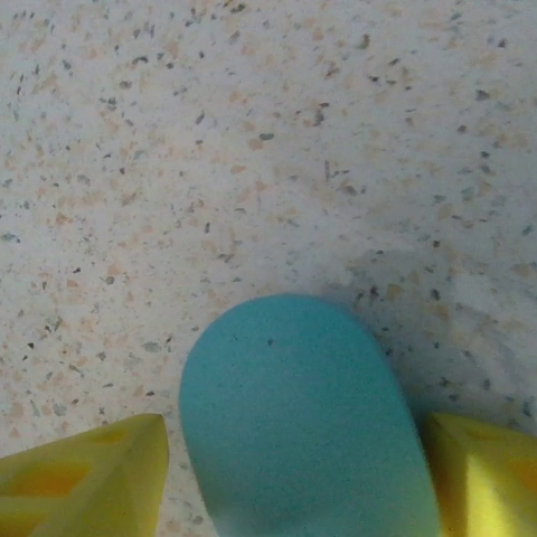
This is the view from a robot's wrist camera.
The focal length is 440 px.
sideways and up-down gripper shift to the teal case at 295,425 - 0 mm to the right, 18 mm up
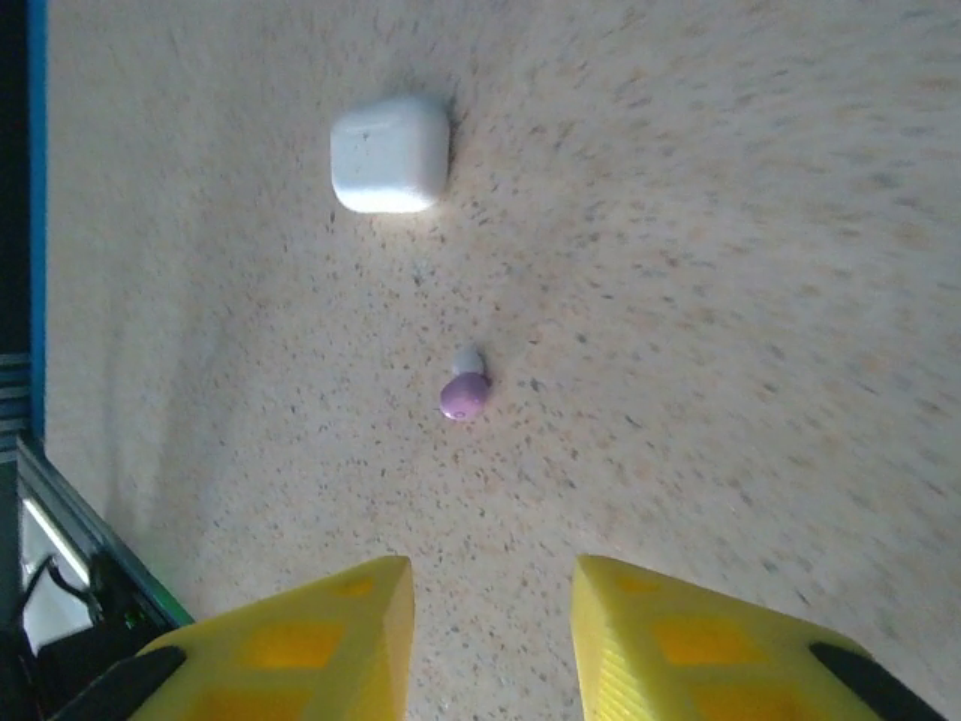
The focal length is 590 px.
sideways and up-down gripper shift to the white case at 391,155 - 38 mm to the left, 45 mm up
